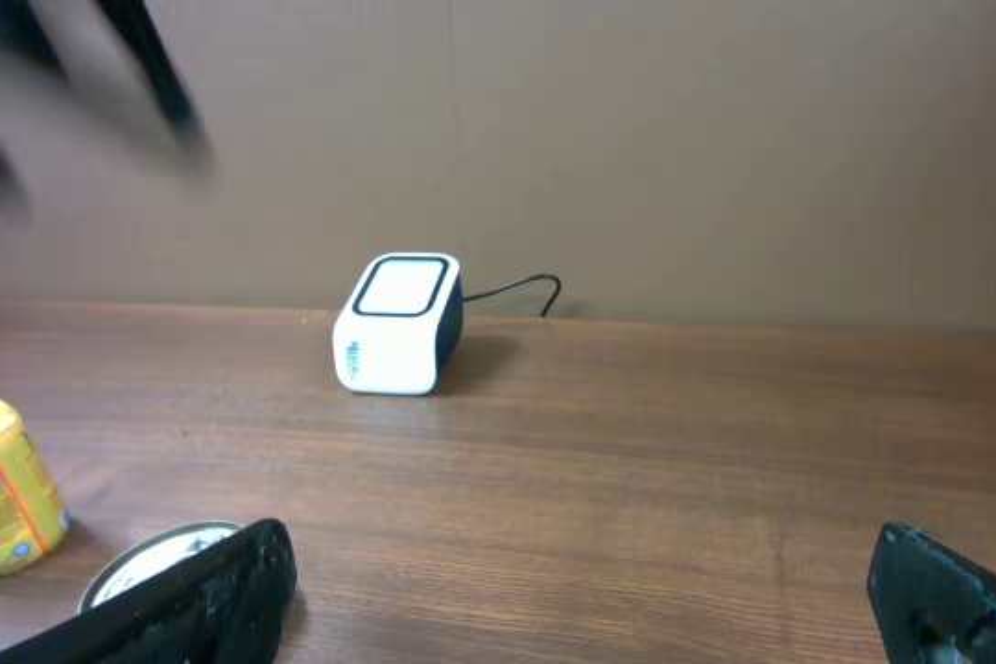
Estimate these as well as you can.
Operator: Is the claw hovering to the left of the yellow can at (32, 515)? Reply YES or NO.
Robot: NO.
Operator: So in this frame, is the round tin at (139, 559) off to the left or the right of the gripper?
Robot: Left.
